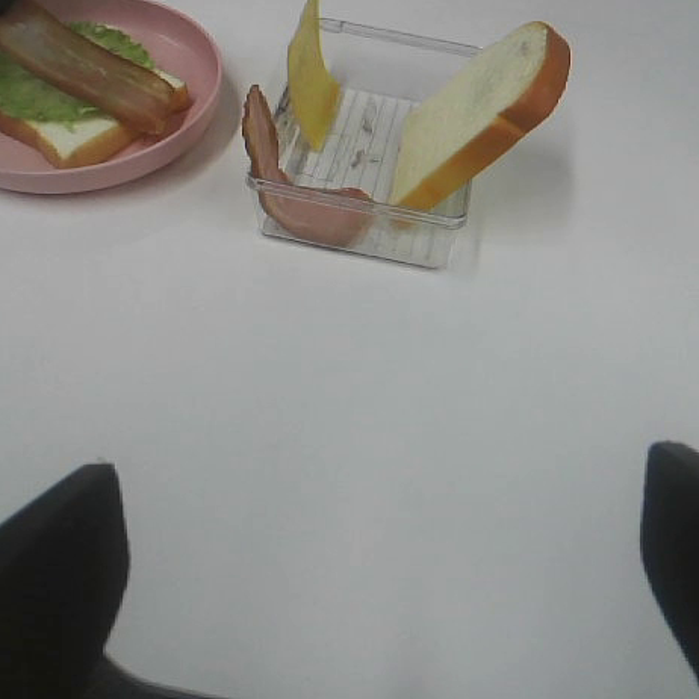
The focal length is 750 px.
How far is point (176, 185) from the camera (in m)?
0.498
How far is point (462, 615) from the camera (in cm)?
34.0
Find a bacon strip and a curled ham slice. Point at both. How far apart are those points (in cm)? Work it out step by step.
Bacon strip: pixel (29, 34), depth ≈ 47.8 cm
Curled ham slice: pixel (335, 226), depth ≈ 46.2 cm
Offset in the image plane ≈ 22.7 cm
Depth offset = 47.8 − 46.2 = 1.6 cm
Straight-line distance = √(offset in the image plane² + depth offset²) = √(22.7² + 1.6²) = 22.8 cm
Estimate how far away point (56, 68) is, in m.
0.488
